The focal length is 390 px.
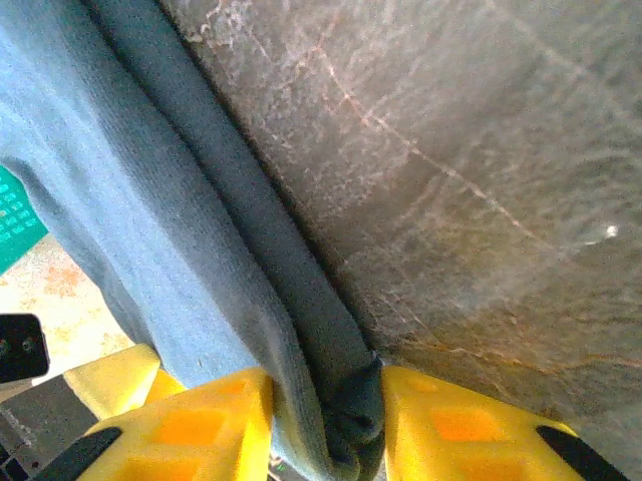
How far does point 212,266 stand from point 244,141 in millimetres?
25

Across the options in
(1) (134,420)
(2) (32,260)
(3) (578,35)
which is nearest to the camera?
(3) (578,35)

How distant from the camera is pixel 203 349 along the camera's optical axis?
0.421ft

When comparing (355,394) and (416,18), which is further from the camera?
(355,394)

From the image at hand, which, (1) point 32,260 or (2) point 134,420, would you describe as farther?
(1) point 32,260

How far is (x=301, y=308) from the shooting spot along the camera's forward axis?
0.262 ft

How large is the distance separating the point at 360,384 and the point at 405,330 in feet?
0.056

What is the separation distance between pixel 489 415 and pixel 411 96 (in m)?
0.055

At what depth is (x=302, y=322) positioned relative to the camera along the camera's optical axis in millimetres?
80

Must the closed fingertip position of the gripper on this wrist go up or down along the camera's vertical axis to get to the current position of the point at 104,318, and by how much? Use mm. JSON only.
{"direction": "down", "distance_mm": 104}

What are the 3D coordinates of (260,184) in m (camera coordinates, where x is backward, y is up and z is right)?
(-0.076, 0.010, -0.013)

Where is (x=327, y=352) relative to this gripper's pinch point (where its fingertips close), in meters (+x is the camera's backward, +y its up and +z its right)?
(0.012, 0.011, 0.000)

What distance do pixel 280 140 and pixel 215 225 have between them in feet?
0.068

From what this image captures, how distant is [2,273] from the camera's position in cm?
40.4

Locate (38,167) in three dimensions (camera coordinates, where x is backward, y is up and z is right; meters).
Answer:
(-0.169, 0.030, -0.125)

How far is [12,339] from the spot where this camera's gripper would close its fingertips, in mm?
220

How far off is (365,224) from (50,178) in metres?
0.158

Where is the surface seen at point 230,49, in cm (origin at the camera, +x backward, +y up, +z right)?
(-6.4, 3.1, -1.6)

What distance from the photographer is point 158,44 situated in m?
0.070

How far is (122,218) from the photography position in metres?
0.122

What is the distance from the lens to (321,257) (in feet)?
0.269

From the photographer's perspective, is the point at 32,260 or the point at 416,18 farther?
the point at 32,260

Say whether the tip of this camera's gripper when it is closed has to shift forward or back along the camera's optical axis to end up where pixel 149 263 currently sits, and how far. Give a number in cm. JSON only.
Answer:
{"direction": "forward", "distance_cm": 3.0}

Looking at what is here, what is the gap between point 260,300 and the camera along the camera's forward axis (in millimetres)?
77

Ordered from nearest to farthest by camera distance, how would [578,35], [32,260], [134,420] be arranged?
[578,35]
[134,420]
[32,260]

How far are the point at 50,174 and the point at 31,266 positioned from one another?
1.924ft

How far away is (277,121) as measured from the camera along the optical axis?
0.067m
